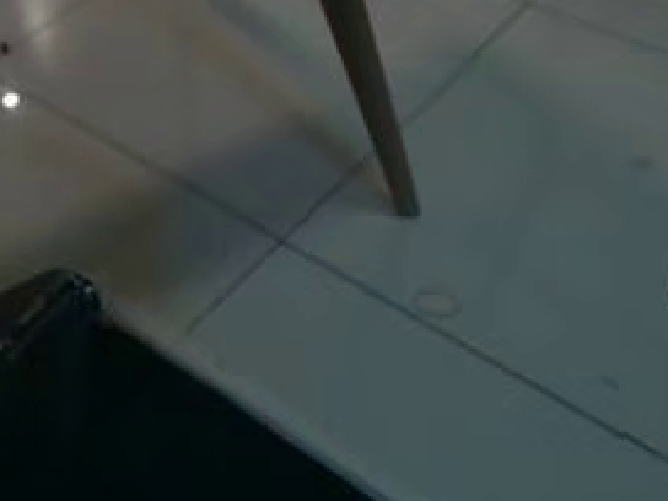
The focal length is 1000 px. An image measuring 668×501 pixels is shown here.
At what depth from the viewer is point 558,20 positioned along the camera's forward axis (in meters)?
1.35

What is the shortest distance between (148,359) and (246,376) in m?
0.10

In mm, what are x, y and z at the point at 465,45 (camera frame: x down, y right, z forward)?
(-274, 174, 1324)

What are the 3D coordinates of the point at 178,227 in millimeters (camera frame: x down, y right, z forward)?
(-27, -175, 1121)

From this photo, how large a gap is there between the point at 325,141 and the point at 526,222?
0.862 feet

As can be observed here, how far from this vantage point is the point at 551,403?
967 mm

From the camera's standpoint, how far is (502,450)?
935 millimetres

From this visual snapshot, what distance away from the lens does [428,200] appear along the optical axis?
1.14 metres

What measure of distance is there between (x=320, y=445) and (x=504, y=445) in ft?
0.55

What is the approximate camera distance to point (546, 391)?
97.5 centimetres

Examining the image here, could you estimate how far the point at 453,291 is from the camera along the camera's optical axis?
1053 millimetres

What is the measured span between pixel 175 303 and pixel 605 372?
0.44 meters

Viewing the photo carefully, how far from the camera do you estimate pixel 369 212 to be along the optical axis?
1.13 meters

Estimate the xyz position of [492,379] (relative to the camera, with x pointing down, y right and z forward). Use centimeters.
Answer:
(12.2, 15.2, 98.3)

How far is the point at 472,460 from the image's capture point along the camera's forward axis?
929mm

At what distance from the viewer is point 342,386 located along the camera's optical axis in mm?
981

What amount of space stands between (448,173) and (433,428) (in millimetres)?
339
